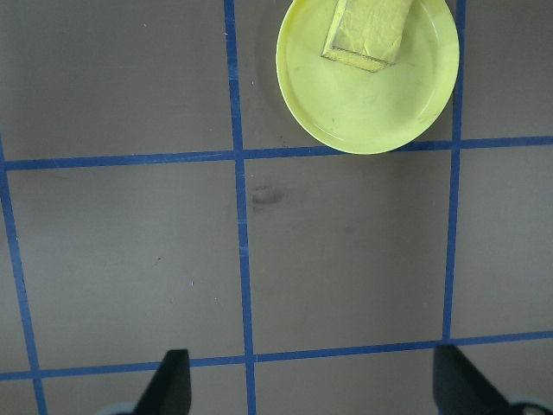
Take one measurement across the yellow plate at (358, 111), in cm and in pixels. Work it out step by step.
True span: about 18.2 cm
Opposite edges: (278, 76), (455, 76)
Span in pixels = 455 - 278 = 177 px
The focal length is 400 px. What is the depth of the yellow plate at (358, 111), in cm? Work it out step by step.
Depth = focal length * true span / span in pixels = 400 * 18.2 / 177 = 41.1 cm
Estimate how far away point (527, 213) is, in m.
0.462
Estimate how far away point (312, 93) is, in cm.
41.3
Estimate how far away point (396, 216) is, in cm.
45.0
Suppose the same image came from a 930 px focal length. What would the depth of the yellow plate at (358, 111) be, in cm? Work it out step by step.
Depth = focal length * true span / span in pixels = 930 * 18.2 / 177 = 95.6 cm
